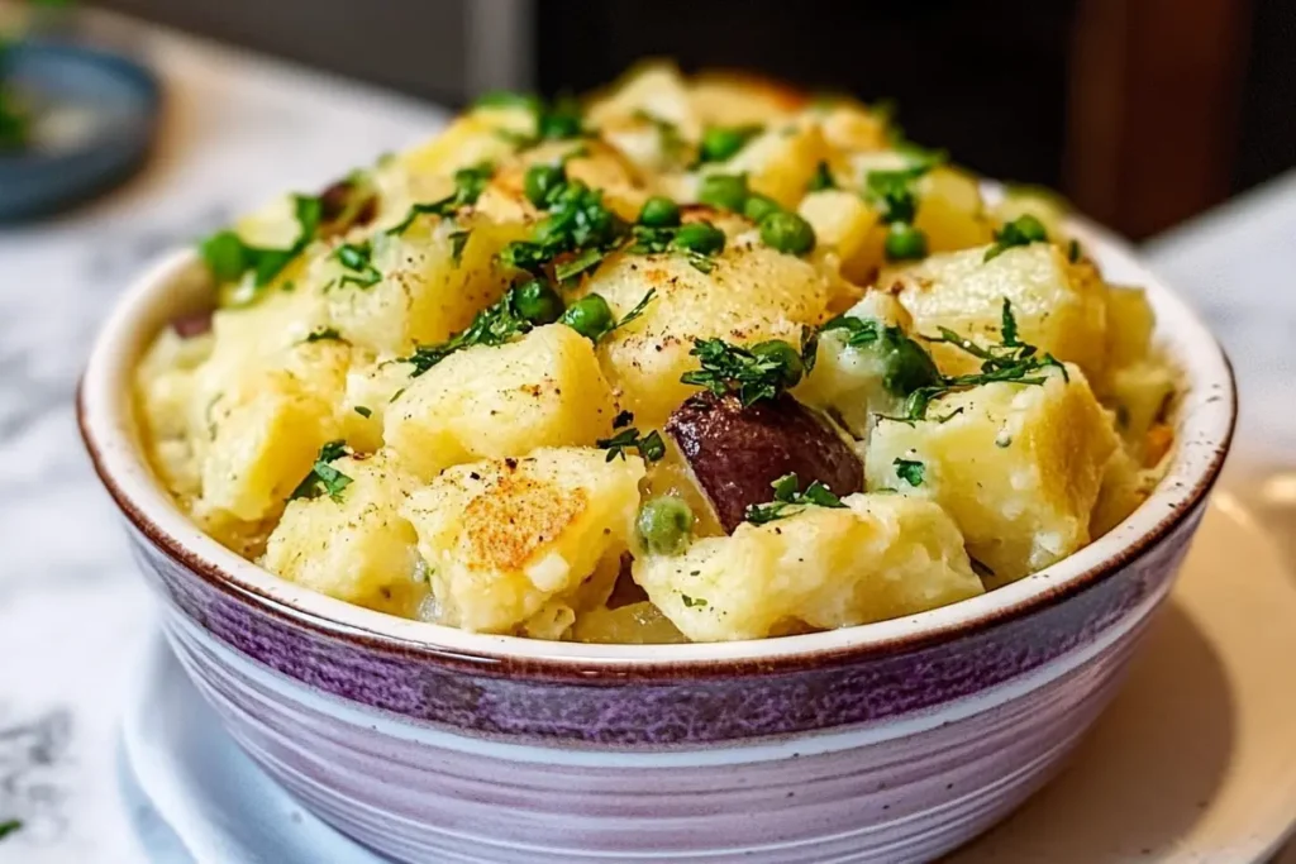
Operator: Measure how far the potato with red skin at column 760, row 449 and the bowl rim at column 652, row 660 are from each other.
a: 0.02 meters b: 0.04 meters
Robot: b
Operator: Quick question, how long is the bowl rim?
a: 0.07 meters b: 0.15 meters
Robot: b
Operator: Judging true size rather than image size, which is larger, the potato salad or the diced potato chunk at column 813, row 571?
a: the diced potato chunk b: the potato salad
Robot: b
